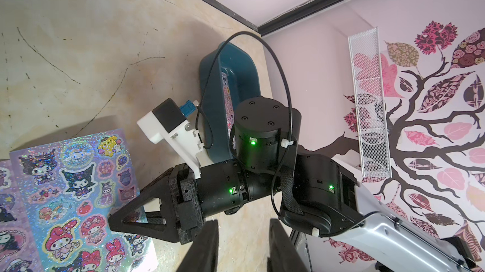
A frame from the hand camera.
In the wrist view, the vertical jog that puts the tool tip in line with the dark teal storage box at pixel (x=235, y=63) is 1.0 centimeters up.
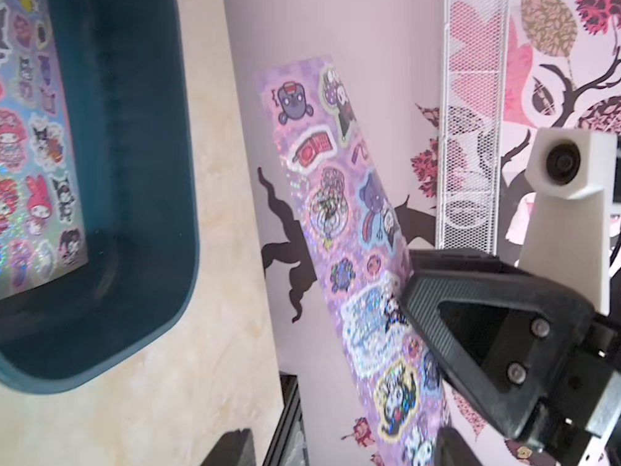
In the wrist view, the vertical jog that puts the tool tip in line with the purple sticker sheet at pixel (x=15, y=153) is 1.8 centimeters up.
